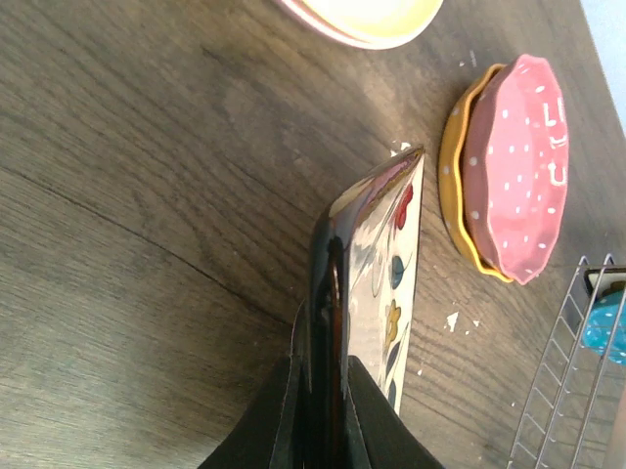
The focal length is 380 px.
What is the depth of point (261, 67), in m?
0.215
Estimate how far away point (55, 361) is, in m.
0.165
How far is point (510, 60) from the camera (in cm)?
38.2
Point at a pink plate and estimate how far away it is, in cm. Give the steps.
Location: (515, 155)
Edge pixels: (515, 62), (515, 278)
Apparent size = 278 − 62 = 216 px
Real size ≈ 18.0 cm
Distance from the camera = focal length × real size / apparent size = 380 × 18.0 / 216 = 31.7 cm
